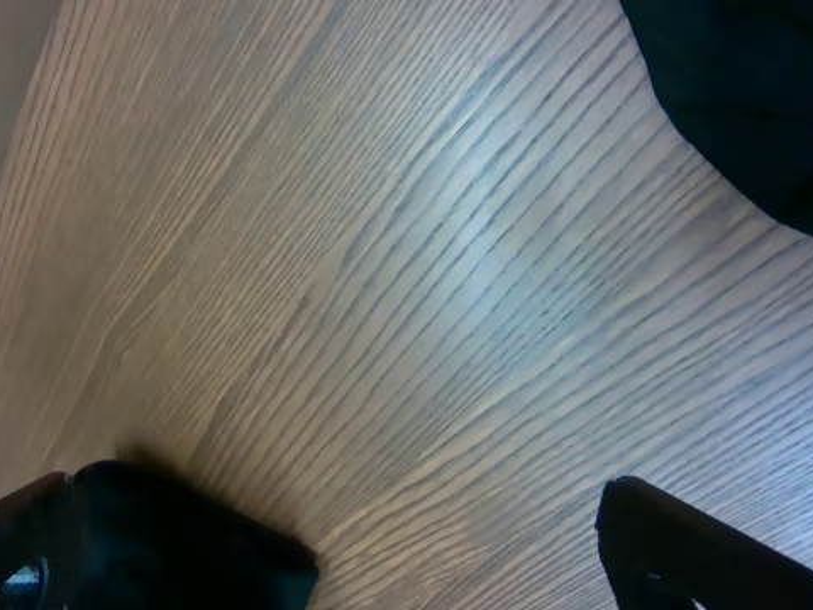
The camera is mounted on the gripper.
The approach depth from the fingertips to the black fabric located at (x=769, y=66) is about 0.166 metres.
Centering the tool tip on the black fabric located at (x=769, y=66) calls for a sideways translation of 0.170 metres right.
Looking through the wrist camera, the vertical separation between the gripper's forward line and the black fabric located at (x=769, y=66) is 0.067 metres up.
